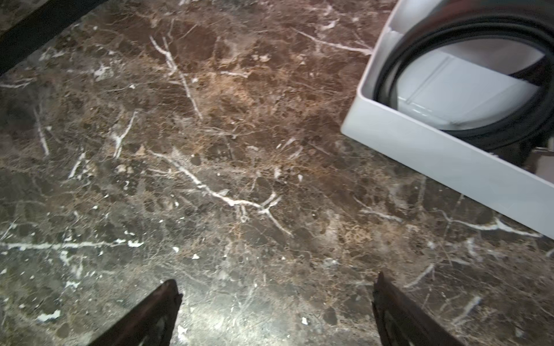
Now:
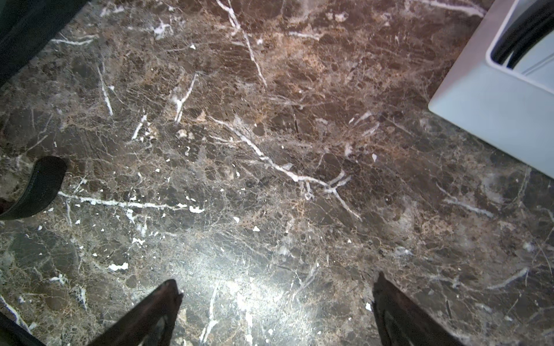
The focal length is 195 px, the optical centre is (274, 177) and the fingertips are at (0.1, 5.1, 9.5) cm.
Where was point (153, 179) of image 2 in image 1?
[90, 217]
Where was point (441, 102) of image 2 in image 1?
[346, 126]
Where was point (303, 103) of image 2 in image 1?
[235, 133]
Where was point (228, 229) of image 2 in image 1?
[167, 260]
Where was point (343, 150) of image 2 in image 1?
[273, 173]
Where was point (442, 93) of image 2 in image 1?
[346, 119]
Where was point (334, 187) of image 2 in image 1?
[267, 208]
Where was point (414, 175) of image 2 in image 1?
[335, 190]
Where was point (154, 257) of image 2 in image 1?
[90, 299]
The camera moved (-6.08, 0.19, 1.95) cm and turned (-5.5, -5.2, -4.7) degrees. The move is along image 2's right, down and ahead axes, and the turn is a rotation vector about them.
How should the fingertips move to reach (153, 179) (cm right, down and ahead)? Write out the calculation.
Match in image 1: (90, 217)
Lens distortion: small
Corrected for the turn = (90, 217) rotated by (5.5, 5.2, 4.7) degrees = (121, 182)
Parallax in x = 121 − 153 = -32 px
Pixels from centre = 121 − 274 = -153 px
Depth = (focal length × move right − pixels from centre × move ahead) / parallax = (195 × (-6.08) − (-153) × 1.95) / (-32) = (-1185.6 − (-298.35)) / (-32) = -887.25 / (-32) = 27.7 cm
Right of the camera = (x − centre x) × depth / focal length = (153 − 274) × 27.7 / 195 = -17.2 cm
Down from the camera = (y − centre y) × depth / focal length = (179 − 177) × 27.7 / 195 = 0.3 cm
Offset = (right, down, depth) − fingertips = (-17.2, 0.3, 27.7) − (0.1, 5.1, 9.5) = (-17.3, -4.8, 18.2) cm
Between the fingers? no
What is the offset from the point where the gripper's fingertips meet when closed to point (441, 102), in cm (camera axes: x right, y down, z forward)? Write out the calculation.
Match in image 1: (346, 126)
Lens distortion: small
Corrected for the turn = (346, 126) rotated by (5.5, 5.2, 4.7) degrees = (374, 110)
Parallax in x = 374 − 441 = -67 px
Pixels from centre = 374 − 274 = 100 px
Depth = (focal length × move right − pixels from centre × move ahead) / parallax = (195 × (-6.08) − 100 × 1.95) / (-67) = (-1185.6 − 195) / (-67) = -1380.6 / (-67) = 20.6 cm
Right of the camera ≈ 17.7 cm
Down from the camera ≈ -7.4 cm
Offset = (right, down, depth) − fingertips = (17.7, -7.4, 20.6) − (0.1, 5.1, 9.5) = (17.6, -12.5, 11.1) cm
Between the fingers? no
